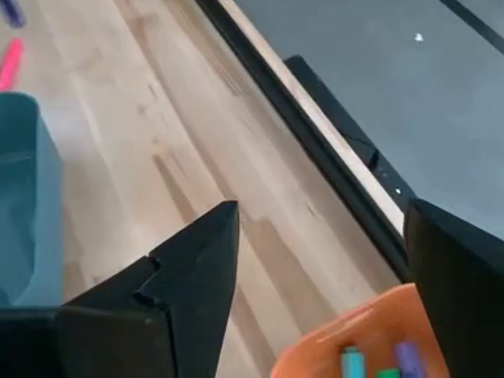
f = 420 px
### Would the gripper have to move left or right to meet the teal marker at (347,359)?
Right.

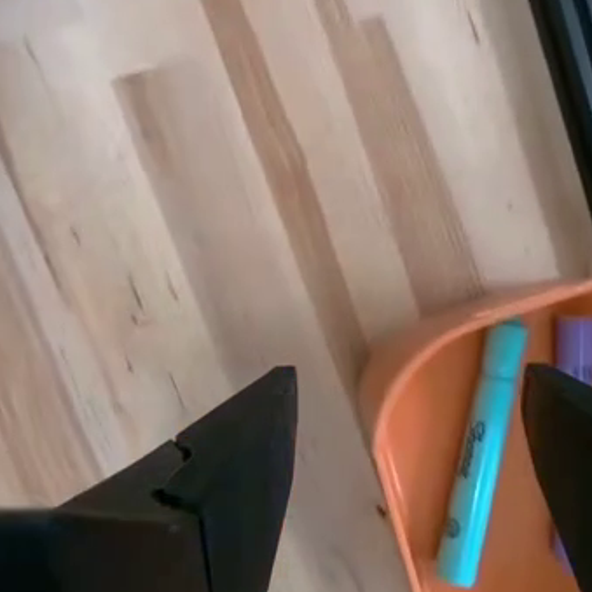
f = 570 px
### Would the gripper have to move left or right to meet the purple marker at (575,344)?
Right.

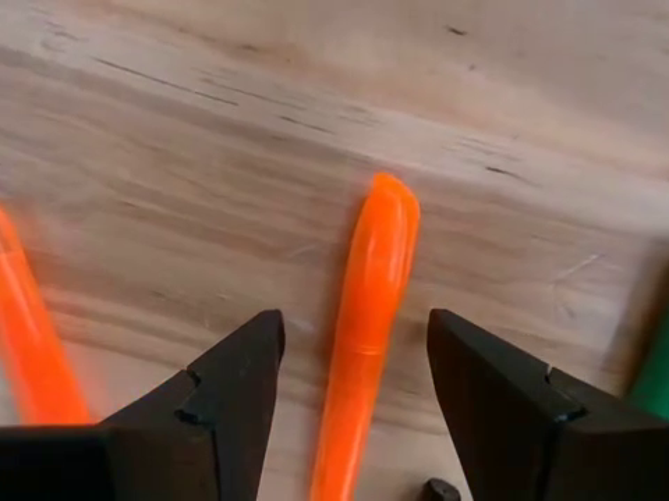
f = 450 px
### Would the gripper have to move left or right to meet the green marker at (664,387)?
Right.

